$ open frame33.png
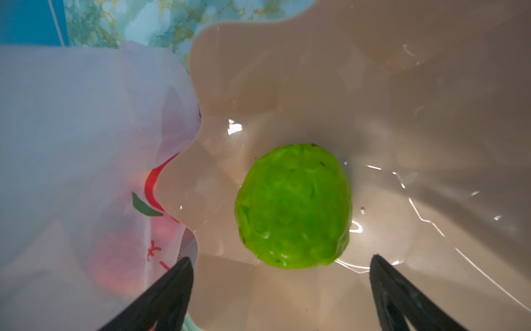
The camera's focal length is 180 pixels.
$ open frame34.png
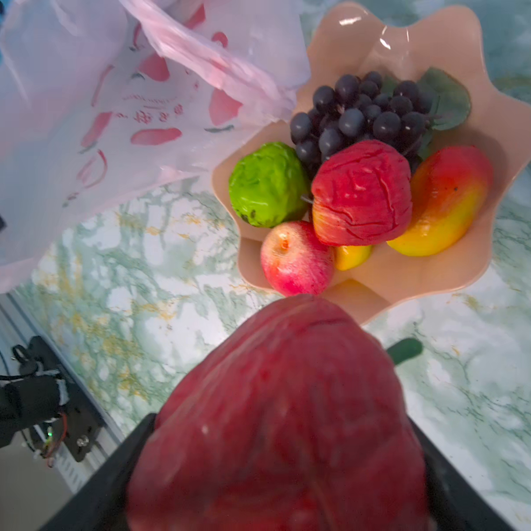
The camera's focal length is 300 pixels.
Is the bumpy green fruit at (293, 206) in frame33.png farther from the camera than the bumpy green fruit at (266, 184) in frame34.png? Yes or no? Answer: No.
